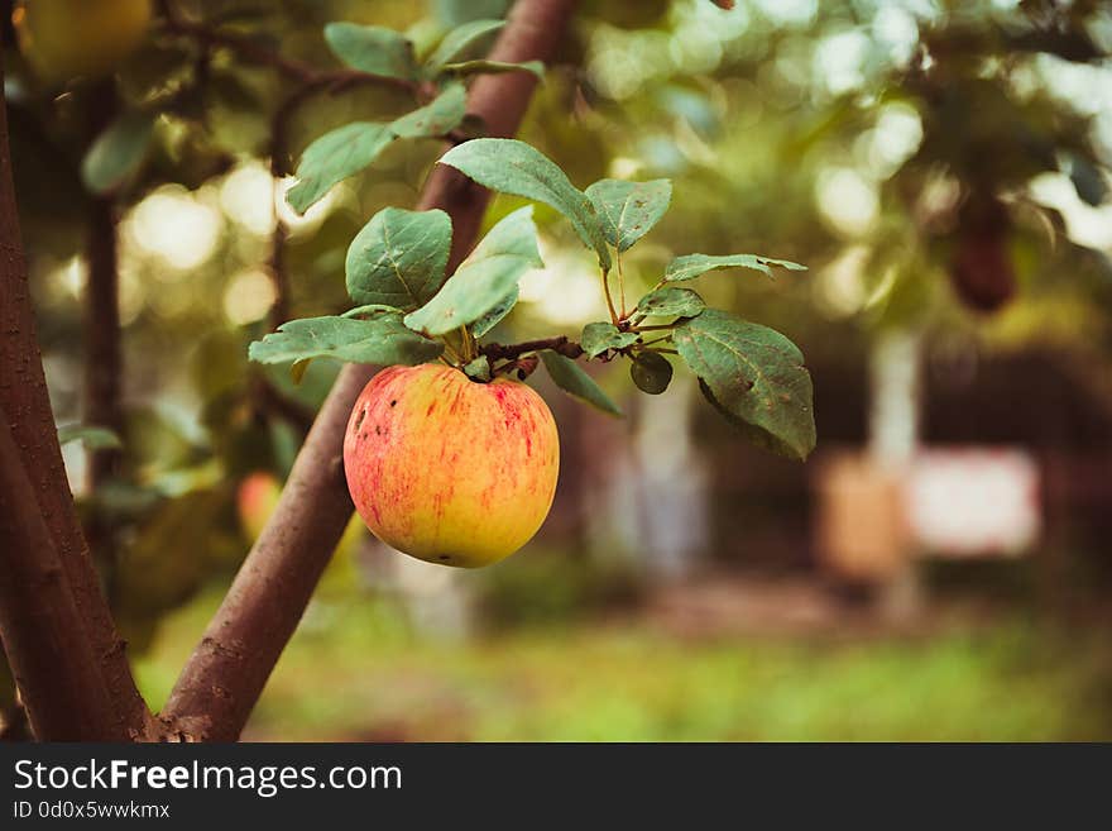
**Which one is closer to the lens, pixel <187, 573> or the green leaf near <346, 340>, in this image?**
the green leaf near <346, 340>

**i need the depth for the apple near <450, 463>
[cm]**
about 59.2cm

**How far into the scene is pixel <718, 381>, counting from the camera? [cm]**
about 56.9cm

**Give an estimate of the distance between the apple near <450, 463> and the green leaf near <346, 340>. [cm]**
about 6.5cm

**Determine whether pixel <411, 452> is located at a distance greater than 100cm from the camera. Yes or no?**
no

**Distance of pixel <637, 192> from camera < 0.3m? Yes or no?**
no

